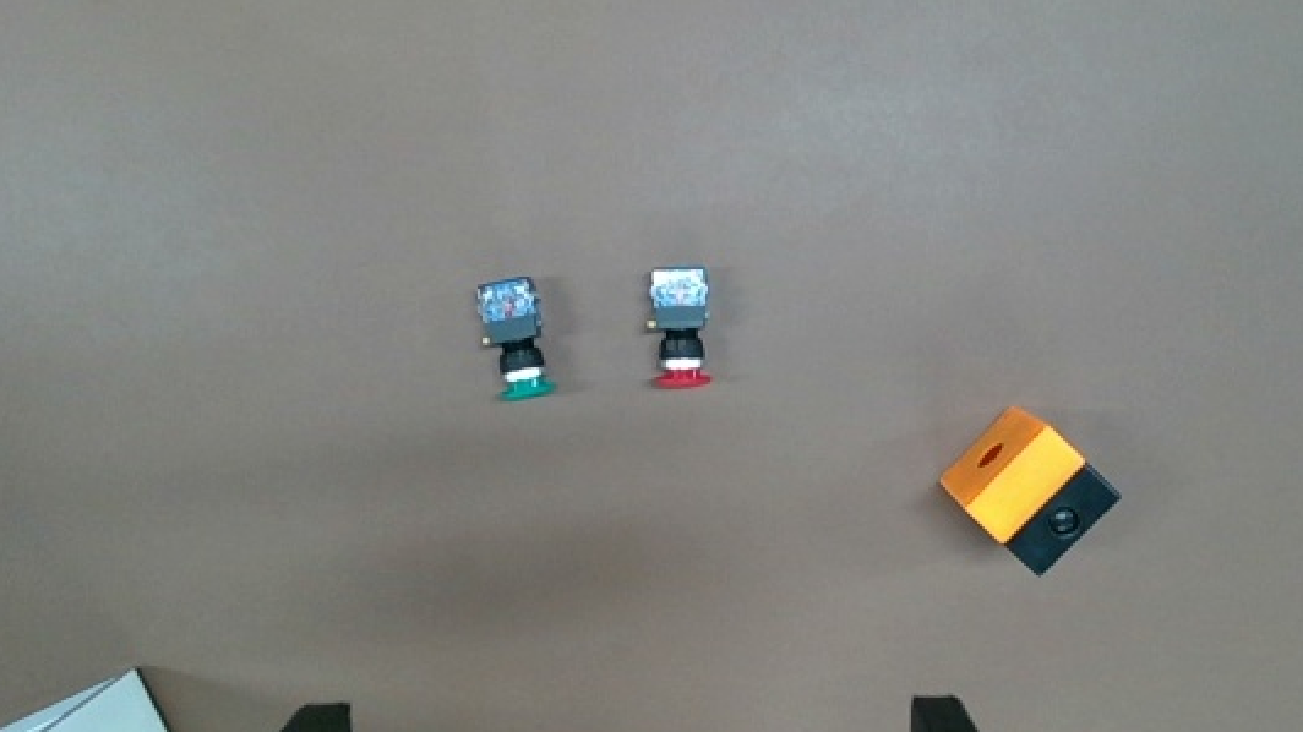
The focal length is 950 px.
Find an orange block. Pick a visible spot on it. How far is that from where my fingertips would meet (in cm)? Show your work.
Where the fingertips would meet: pixel (634, 716), depth ≈ 16.4 cm
Orange block: pixel (1020, 459), depth ≈ 57.1 cm
Forward = object depth - fingertip depth = 57.1 - 16.4 = 40.7 cm
Right of the fingertips ≈ 20.6 cm
Down from the fingertips ≈ -0.7 cm
Distance = sqrt(forward^2 + right^2 + down^2) = sqrt(40.7^2 + 20.6^2 + (-0.7)^2) = 45.6 cm
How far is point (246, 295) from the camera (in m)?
0.65
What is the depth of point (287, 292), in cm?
64.5
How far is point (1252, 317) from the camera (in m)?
0.63
